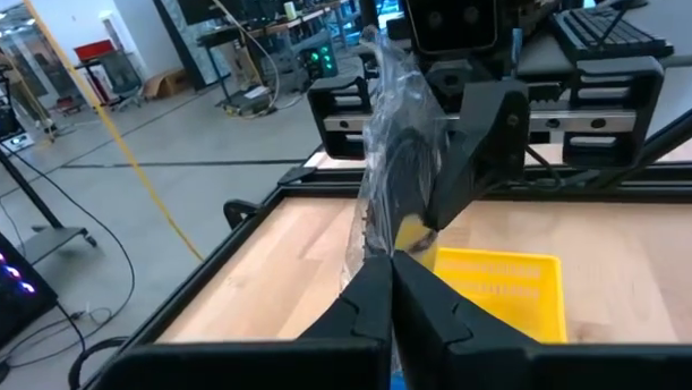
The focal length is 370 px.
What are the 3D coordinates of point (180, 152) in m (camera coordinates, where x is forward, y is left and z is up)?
(4.083, 1.828, 0.470)

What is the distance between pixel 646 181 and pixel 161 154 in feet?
14.650

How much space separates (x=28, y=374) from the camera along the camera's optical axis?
5.586 feet

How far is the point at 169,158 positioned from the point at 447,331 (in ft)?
14.382

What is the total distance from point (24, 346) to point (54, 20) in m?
5.787

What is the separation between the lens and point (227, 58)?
16.569ft

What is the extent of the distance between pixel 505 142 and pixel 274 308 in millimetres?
362

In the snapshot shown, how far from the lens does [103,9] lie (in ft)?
18.873

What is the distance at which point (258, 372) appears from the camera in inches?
1.42

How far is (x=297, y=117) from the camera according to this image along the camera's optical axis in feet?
13.764

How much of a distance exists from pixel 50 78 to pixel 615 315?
24.405 feet

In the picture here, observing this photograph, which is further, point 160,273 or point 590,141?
point 160,273

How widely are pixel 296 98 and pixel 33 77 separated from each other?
4.106 metres

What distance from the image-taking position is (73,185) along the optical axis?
394.6cm

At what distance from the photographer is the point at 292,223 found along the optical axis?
0.612 metres

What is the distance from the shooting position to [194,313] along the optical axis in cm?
48.4

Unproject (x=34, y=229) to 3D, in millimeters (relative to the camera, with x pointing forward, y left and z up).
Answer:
(2874, 2430, -269)

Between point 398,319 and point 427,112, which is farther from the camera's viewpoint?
point 427,112

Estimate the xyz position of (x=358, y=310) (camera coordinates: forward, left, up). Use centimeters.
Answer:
(7.0, -0.2, -2.2)

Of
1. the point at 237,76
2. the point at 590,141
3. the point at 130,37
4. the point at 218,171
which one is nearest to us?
the point at 590,141

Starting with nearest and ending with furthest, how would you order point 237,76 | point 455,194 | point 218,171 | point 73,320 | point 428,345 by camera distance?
1. point 428,345
2. point 455,194
3. point 73,320
4. point 218,171
5. point 237,76

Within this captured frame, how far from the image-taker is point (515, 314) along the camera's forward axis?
36.2 cm

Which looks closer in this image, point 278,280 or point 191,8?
point 278,280
